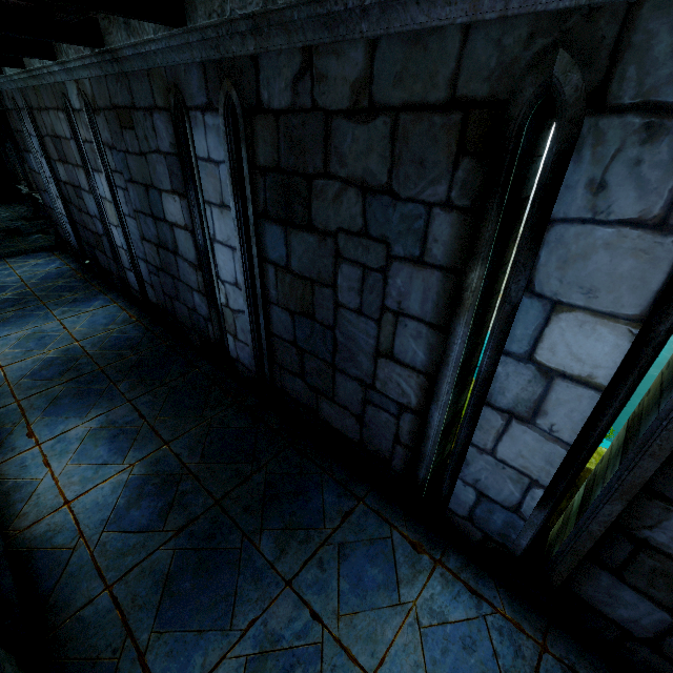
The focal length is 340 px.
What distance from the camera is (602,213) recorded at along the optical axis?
1.67 m

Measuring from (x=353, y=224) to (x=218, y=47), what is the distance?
1.99 metres

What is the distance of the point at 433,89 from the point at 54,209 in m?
11.2

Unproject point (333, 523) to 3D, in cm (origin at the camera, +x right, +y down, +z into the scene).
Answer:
(-3, 190, 343)

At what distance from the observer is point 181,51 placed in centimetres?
323

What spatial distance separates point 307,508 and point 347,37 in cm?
399

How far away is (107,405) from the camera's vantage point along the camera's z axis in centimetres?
473

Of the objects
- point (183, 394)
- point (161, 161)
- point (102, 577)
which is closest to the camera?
point (102, 577)

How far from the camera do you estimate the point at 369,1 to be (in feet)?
6.28

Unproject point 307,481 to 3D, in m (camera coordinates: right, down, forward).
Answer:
(-0.33, 1.64, 3.82)

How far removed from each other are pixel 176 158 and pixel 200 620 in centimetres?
474

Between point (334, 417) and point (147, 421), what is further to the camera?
point (147, 421)

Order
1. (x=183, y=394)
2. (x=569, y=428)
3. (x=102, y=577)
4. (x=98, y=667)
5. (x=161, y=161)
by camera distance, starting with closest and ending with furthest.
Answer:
(x=569, y=428), (x=98, y=667), (x=102, y=577), (x=161, y=161), (x=183, y=394)

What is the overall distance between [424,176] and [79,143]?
6935 mm

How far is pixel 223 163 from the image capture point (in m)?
3.51

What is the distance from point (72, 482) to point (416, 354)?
4.00m

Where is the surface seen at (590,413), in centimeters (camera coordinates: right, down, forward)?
(155, 47, 205)

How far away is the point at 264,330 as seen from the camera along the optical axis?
4.23m

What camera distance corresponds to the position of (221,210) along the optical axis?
3.88 meters

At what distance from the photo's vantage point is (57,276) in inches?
334

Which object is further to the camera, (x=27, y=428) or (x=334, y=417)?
(x=27, y=428)

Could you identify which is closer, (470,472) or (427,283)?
(427,283)

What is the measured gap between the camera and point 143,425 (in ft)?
14.6
